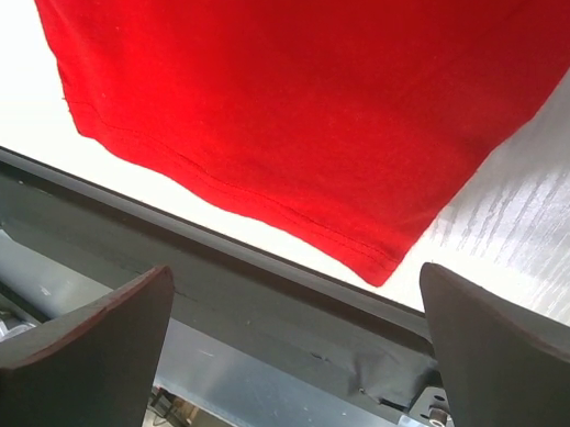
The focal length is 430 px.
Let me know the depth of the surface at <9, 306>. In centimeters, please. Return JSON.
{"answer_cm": 62.6}
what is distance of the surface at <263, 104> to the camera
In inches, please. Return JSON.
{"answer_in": 5.6}
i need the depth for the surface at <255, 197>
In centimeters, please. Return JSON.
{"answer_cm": 18.5}
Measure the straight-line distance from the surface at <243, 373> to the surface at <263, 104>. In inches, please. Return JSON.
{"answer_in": 13.8}
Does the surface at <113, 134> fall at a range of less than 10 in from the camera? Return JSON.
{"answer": true}
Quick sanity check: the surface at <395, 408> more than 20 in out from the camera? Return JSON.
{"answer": false}
